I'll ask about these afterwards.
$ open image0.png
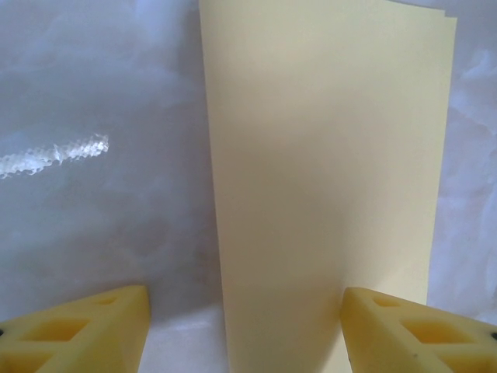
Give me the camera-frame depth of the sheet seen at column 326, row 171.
About 9.6cm.
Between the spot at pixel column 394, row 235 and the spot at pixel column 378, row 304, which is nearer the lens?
The spot at pixel column 378, row 304.
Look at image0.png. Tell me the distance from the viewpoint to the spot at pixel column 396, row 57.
About 9.5cm.
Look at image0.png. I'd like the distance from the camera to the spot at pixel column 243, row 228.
About 9.4cm.
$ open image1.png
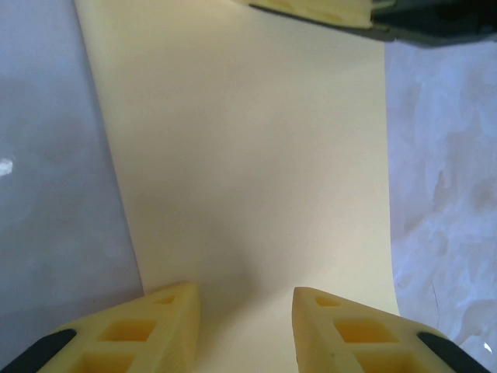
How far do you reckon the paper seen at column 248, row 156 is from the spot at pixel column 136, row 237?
About 4.0cm.
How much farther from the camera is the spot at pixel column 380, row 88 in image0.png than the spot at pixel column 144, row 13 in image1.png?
2.0cm.
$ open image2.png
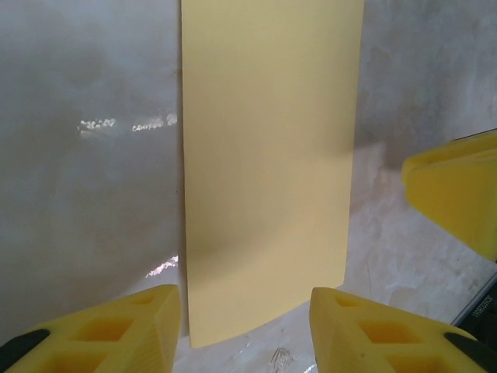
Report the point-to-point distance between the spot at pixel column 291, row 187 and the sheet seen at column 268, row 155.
About 2.0cm.
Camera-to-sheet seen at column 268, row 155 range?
About 12.7cm.
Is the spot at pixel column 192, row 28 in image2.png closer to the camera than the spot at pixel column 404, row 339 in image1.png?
No.
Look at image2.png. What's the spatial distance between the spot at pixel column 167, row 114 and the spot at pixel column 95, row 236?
About 4.4cm.
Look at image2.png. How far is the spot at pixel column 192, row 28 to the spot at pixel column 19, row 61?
About 5.1cm.
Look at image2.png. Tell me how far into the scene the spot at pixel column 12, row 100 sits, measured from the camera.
About 7.6cm.
